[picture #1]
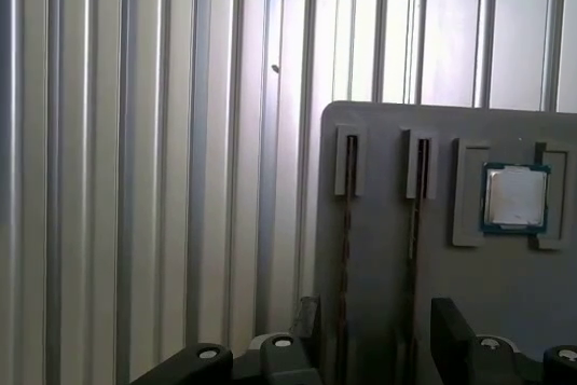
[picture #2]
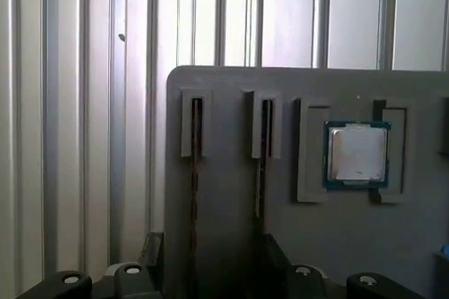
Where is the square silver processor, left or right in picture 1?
Right.
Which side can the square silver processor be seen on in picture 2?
Right.
